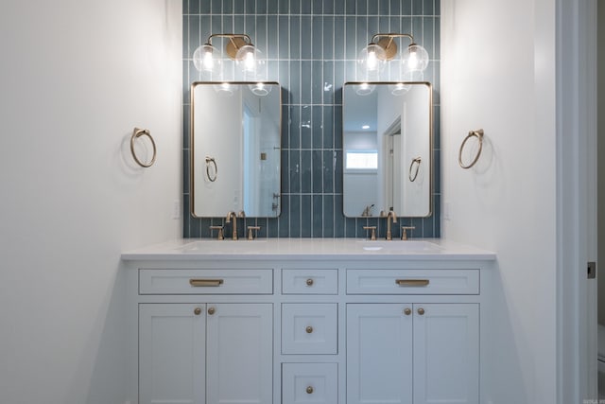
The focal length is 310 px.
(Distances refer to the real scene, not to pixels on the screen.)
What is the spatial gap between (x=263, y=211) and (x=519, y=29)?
1584mm

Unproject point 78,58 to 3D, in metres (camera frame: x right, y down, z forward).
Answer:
(-0.84, -0.54, 1.18)

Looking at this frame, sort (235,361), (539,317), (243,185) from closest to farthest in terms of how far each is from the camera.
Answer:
(539,317)
(235,361)
(243,185)

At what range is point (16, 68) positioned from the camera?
0.94m

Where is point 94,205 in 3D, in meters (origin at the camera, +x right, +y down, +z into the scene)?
(-0.85, 0.02, 1.27)

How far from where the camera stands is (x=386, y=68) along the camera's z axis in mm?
2062

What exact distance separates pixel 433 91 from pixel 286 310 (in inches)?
66.0

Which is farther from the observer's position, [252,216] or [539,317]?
[252,216]

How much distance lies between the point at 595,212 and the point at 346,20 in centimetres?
174

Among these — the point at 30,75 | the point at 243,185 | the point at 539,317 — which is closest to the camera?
the point at 30,75

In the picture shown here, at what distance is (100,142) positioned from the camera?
51.4 inches

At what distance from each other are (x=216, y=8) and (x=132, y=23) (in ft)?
2.37

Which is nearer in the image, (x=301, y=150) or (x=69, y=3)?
(x=69, y=3)

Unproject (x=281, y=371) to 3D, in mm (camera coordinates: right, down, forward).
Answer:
(-99, 786, 1450)

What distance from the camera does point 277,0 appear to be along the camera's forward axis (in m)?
2.07

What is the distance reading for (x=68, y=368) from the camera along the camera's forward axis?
1.14 meters

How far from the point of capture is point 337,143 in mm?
2080

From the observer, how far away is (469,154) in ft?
5.64

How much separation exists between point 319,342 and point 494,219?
995 mm

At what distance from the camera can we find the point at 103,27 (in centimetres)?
132

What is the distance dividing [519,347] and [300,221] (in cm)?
130

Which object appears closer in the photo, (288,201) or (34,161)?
(34,161)

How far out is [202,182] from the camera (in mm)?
2066
